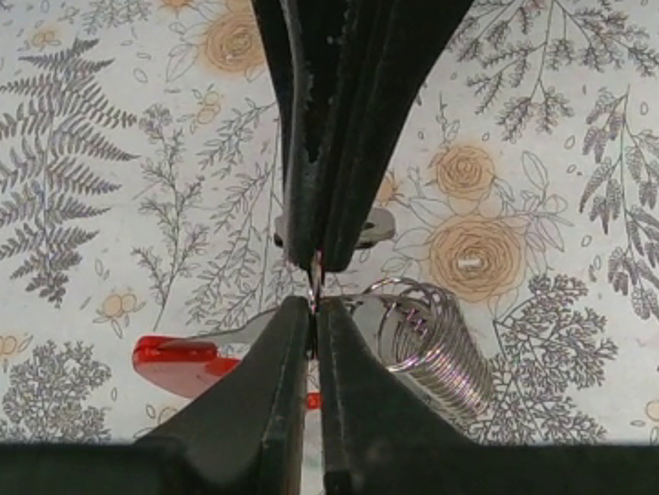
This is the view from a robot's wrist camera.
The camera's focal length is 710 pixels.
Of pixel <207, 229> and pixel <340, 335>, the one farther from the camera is pixel <207, 229>.
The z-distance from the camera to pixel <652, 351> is 27.3cm.
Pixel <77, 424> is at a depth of 30.6cm.
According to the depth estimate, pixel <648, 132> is 30.7cm from the camera.
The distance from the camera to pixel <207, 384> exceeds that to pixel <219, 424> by 11.2cm.
